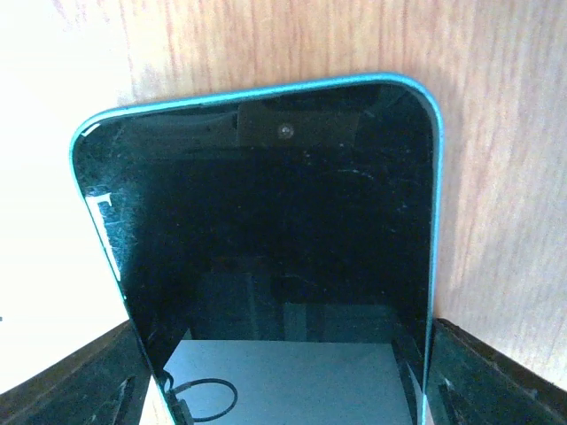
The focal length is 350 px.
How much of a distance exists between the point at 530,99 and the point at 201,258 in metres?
0.078

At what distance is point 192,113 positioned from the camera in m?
0.065

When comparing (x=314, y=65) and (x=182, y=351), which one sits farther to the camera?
(x=182, y=351)

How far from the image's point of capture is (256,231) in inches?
2.97

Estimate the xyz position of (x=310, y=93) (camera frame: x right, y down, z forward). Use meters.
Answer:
(0.005, -0.022, 0.063)

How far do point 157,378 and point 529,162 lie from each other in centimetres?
10.7

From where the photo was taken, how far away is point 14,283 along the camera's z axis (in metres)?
0.090

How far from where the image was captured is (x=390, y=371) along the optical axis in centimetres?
9.1

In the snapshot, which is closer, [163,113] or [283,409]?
[163,113]

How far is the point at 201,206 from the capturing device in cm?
7.3

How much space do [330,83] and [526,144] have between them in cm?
4.7

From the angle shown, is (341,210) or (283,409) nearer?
(341,210)

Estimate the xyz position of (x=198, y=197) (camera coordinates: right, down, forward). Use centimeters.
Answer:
(-1.7, -0.3, 7.2)

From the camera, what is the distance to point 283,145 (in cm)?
6.7

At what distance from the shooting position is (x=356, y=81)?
0.205 ft

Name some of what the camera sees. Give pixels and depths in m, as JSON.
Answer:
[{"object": "phone", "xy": [266, 221], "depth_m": 0.074}]

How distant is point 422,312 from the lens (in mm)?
83

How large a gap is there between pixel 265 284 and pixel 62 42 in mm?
65
